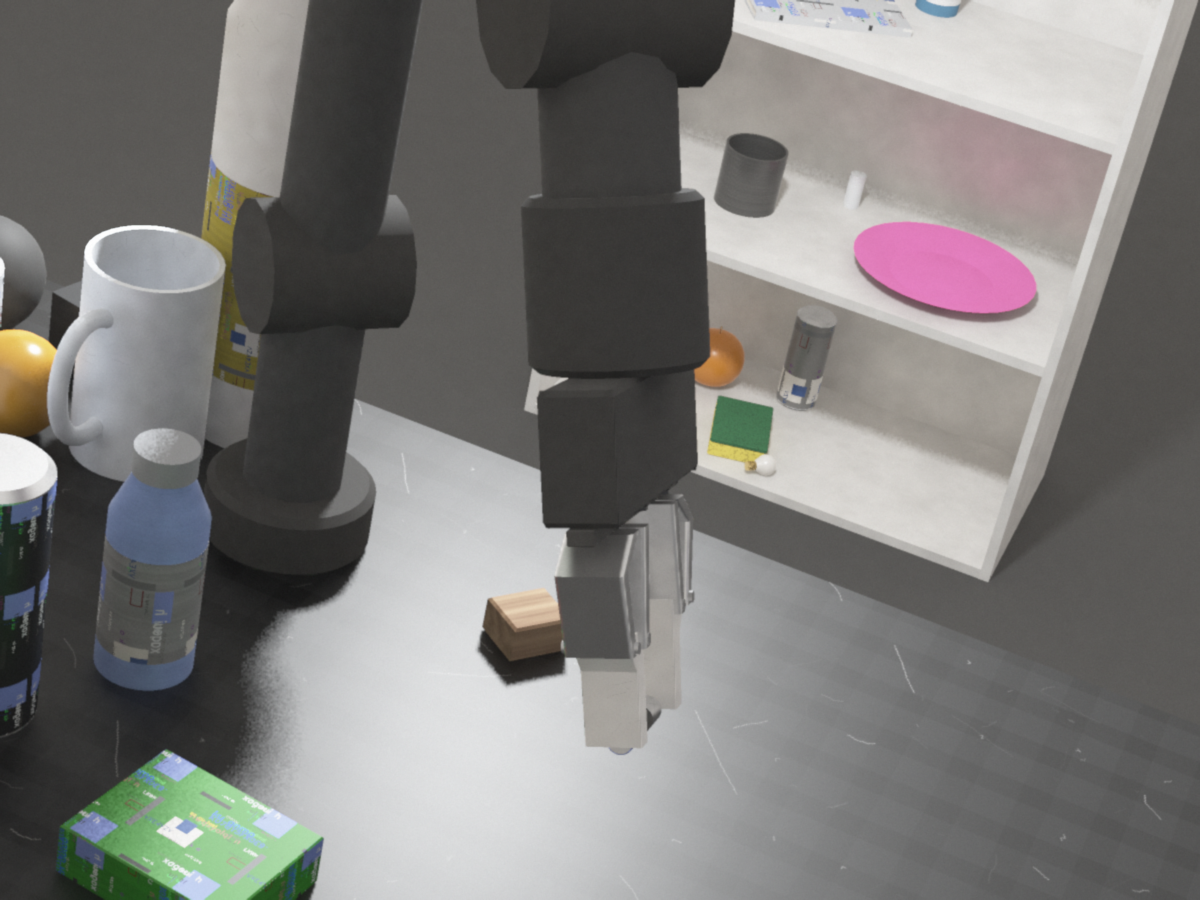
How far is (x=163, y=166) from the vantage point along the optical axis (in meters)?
3.630

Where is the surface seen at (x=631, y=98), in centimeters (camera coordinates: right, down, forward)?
(1.1, -12.3, 89.0)

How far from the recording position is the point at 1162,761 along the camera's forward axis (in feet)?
4.208

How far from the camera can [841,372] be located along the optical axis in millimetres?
3388

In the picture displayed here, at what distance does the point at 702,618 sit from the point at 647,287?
1.470 ft

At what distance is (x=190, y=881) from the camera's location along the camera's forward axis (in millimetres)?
1041

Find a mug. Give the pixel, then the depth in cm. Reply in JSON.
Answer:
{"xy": [137, 345], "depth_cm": 128.2}

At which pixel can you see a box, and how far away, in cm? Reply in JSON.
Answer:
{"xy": [186, 841], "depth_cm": 106.1}

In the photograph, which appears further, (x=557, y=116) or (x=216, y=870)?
(x=216, y=870)

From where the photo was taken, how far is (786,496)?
3151 mm

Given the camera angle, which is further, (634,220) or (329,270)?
(329,270)

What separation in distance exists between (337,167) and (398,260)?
0.200 ft

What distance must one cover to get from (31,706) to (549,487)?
36.5 centimetres

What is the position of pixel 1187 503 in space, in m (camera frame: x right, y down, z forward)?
(0.773, 0.070, 3.347)

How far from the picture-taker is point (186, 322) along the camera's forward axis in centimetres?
128.4

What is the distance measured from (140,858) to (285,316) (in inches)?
11.08

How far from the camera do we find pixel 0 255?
1385 mm

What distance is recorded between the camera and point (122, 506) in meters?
1.143
